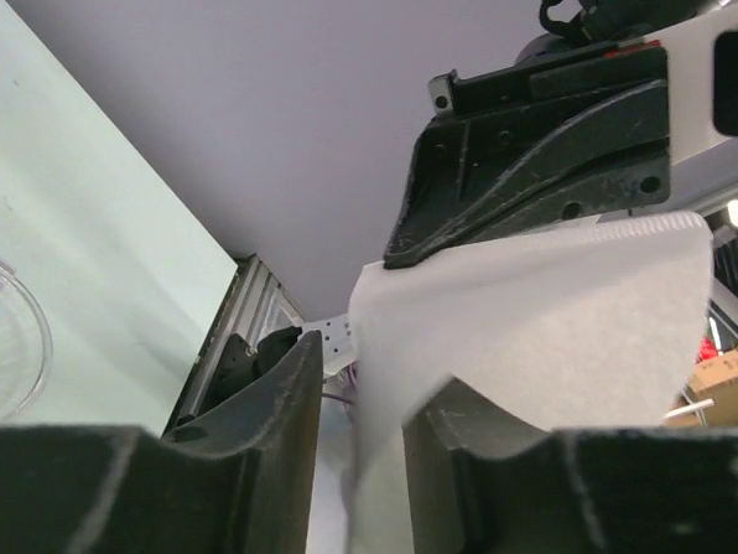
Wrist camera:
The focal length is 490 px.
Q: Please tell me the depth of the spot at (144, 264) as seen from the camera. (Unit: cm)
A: approx. 63 centimetres
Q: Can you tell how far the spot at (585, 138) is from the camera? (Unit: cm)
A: approx. 19 centimetres
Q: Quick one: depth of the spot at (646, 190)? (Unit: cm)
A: approx. 20 centimetres
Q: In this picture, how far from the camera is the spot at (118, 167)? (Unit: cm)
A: approx. 68 centimetres
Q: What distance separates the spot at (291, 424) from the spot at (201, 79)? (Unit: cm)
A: approx. 77 centimetres
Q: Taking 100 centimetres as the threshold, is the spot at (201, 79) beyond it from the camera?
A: no
